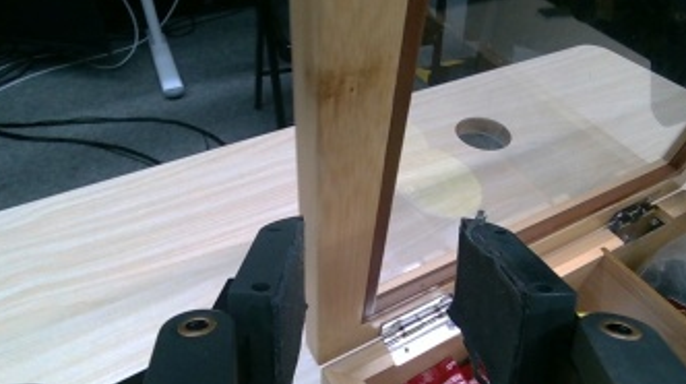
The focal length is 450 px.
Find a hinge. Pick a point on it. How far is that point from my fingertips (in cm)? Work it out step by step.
Where the fingertips would meet: at (383, 263), depth ≈ 11.4 cm
Hinge: at (422, 329), depth ≈ 18.6 cm
Ahead = object depth - fingertip depth = 18.6 - 11.4 = 7.2 cm
Right of the fingertips ≈ 2.3 cm
Down from the fingertips ≈ 3.2 cm
Straight-line distance = sqrt(ahead^2 + right^2 + down^2) = sqrt(7.2^2 + 2.3^2 + 3.2^2) = 8.2 cm
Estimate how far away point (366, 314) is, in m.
0.166
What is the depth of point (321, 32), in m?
0.088
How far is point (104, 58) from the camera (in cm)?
169.2
